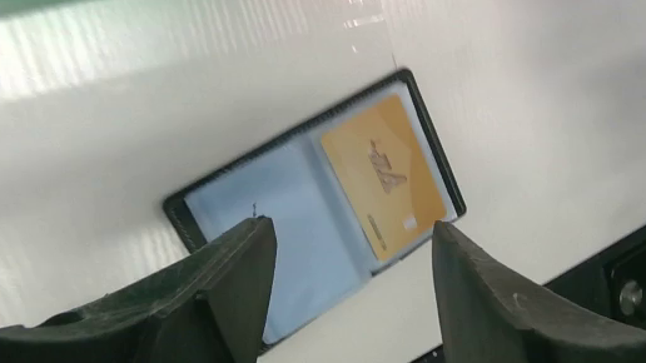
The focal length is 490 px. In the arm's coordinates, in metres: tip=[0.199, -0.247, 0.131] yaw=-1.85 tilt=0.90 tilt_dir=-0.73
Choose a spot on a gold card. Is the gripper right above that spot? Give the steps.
Gold card: at (374, 152)
Where the gripper would land: (252, 181)
Gap right in the picture ≈ 0.070 m
Gap up in the picture ≈ 0.013 m
Picture right, in the arm's axes = (cos(yaw), sin(yaw)) = (cos(-1.85), sin(-1.85)) = (-0.276, -0.961)
Picture up, in the arm's axes = (-sin(yaw), cos(yaw)) = (0.961, -0.276)
Move = gap right × picture right + gap up × picture up = 0.070 × (-0.276, -0.961) + 0.013 × (0.961, -0.276) = (-0.007, -0.071) m
Target = tip + move = (0.199, -0.247) + (-0.007, -0.071) = (0.192, -0.318) m
Distance to move = √((-0.007)² + (-0.071)²) = 0.071 m
Lined up (within 0.02 m)? 0.071 ≥ 0.02, so no
